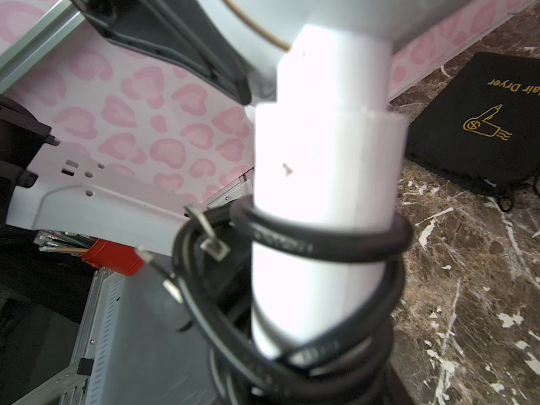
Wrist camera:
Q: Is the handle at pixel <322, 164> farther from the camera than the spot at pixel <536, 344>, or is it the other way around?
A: the spot at pixel <536, 344>
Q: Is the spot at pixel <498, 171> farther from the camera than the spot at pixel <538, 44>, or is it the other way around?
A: the spot at pixel <538, 44>
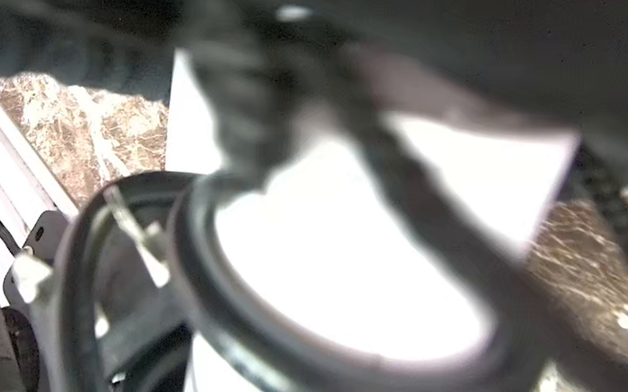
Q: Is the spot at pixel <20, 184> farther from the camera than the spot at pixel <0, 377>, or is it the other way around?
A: the spot at pixel <20, 184>
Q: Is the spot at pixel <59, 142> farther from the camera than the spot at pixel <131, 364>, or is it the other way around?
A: the spot at pixel <59, 142>
